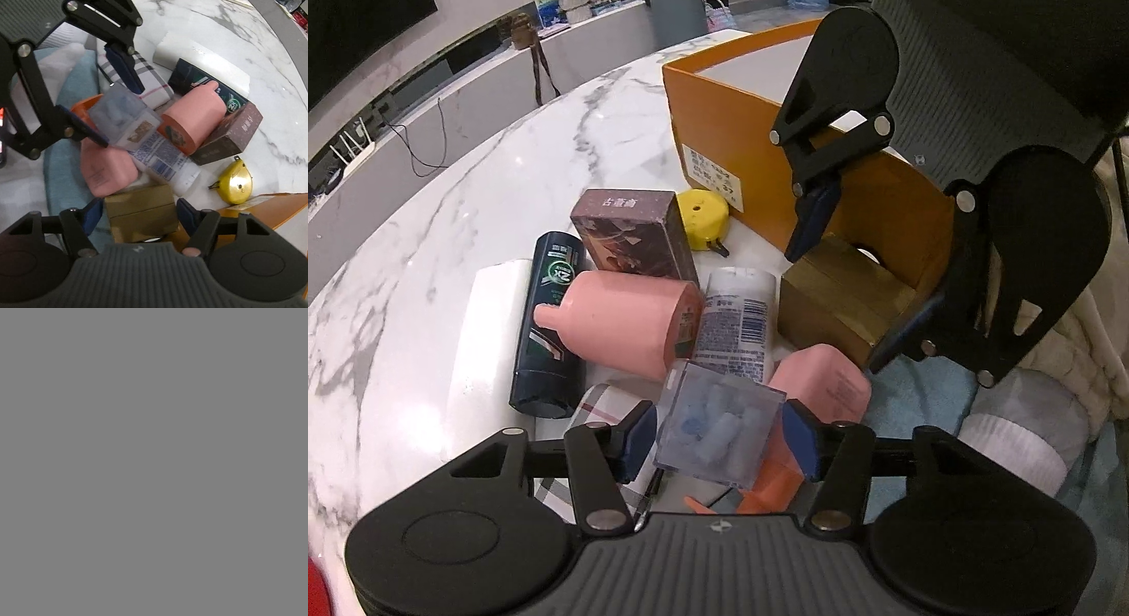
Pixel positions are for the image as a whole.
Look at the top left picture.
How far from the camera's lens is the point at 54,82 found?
16.8 centimetres

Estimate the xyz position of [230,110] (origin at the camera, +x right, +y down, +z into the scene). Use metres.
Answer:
(0.085, -0.048, 0.178)

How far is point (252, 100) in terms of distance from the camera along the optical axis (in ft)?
0.764

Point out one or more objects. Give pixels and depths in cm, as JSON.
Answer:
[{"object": "gold-brown box", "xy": [143, 214], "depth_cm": 13.2}]

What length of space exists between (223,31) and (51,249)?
38.2cm

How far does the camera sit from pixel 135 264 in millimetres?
47

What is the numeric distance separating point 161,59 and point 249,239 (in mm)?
203

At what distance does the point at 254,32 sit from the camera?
0.291m

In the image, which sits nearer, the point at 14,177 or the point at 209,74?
the point at 14,177

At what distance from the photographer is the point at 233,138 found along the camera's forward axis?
114mm

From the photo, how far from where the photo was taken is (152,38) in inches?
8.52

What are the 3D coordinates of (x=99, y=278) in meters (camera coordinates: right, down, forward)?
(-0.015, 0.035, 0.039)

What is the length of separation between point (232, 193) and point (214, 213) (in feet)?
0.322

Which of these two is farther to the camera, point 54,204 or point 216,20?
point 216,20

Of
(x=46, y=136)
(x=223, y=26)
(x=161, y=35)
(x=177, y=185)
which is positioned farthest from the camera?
(x=223, y=26)

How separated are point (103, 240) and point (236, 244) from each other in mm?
139

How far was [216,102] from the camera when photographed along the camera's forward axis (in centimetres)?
15.7

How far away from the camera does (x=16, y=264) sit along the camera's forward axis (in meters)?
0.036
